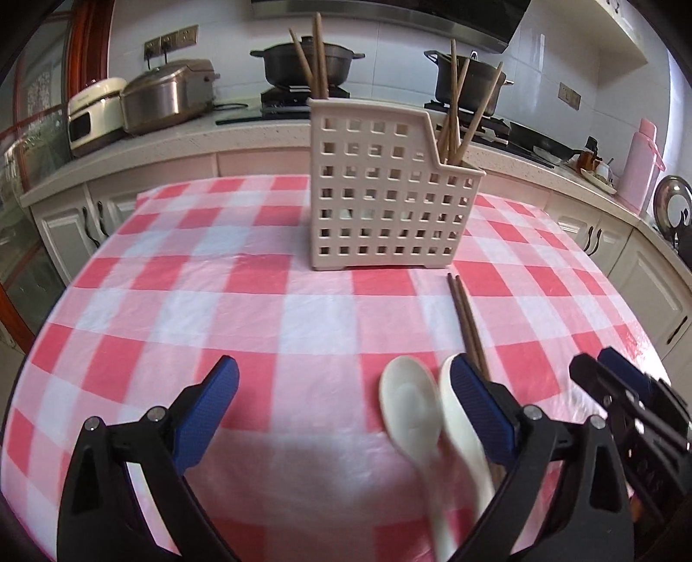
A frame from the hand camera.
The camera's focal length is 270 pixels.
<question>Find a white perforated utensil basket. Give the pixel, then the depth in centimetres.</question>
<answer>x=381, y=190, 19.7 cm</answer>
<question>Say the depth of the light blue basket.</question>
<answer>Not found</answer>
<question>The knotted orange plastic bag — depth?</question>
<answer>Knotted orange plastic bag not found</answer>
